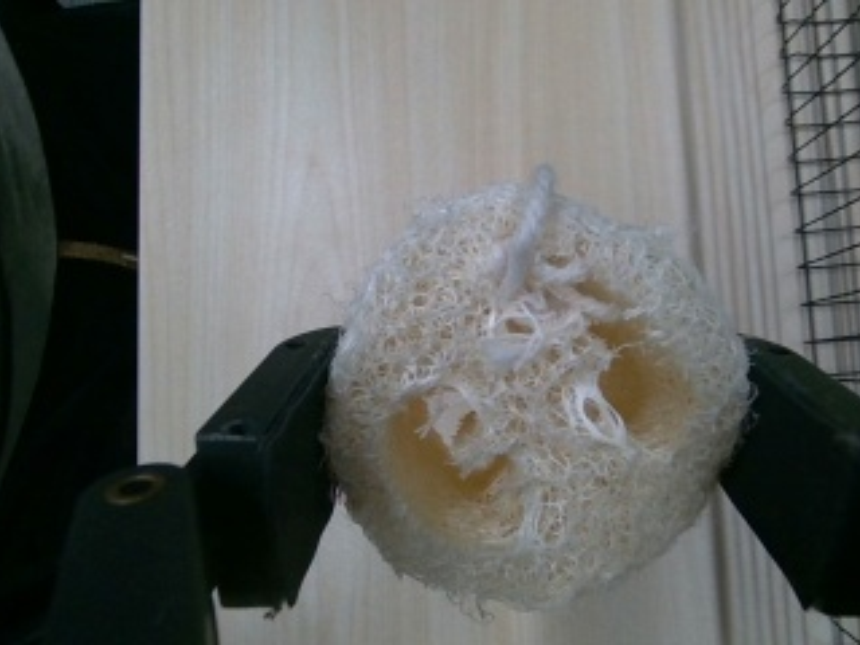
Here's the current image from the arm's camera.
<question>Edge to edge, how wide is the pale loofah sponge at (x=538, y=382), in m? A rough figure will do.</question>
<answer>I'd put it at 0.05 meters.</answer>
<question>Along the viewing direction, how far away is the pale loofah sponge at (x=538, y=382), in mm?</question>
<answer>It's about 69 millimeters away.</answer>
